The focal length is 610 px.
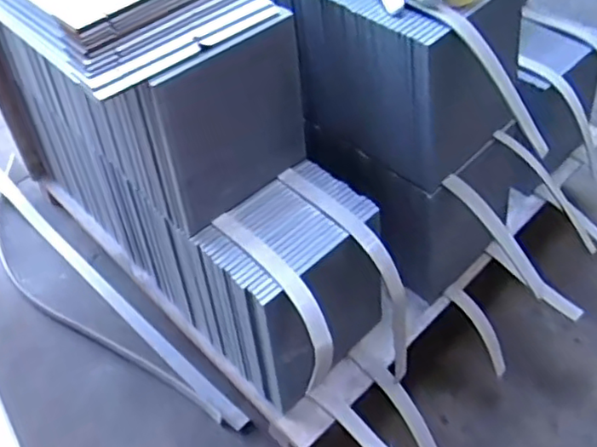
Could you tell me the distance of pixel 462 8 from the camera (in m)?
1.096

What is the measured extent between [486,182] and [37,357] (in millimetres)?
1123

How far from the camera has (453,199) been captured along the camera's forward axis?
120.2 cm

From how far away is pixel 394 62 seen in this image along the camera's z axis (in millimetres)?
1070

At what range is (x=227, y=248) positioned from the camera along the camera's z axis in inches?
42.46

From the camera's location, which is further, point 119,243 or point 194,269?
point 119,243

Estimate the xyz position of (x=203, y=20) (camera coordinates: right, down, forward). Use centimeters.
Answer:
(-15.8, -33.8, 98.2)

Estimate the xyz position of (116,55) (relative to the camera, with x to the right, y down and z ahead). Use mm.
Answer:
(-278, -255, 888)

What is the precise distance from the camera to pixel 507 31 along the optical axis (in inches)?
50.96

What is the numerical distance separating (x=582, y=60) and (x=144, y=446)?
4.803ft

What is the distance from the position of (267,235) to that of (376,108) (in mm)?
316

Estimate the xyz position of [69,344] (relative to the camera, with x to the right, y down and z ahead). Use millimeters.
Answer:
(-557, 292, 1468)

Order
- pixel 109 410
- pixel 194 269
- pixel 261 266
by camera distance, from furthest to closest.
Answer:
pixel 109 410 → pixel 194 269 → pixel 261 266

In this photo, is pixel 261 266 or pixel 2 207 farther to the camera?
pixel 2 207

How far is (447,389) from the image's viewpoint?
4.717 feet

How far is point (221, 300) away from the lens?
3.769ft

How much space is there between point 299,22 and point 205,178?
359 mm

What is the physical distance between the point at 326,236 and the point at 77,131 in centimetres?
57.1

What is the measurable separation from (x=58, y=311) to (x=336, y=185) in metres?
0.817

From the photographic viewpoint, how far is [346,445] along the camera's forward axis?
1.357 m

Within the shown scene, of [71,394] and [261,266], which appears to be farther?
[71,394]

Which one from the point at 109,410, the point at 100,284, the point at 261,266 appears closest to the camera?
the point at 261,266

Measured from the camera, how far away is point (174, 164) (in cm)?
99.1
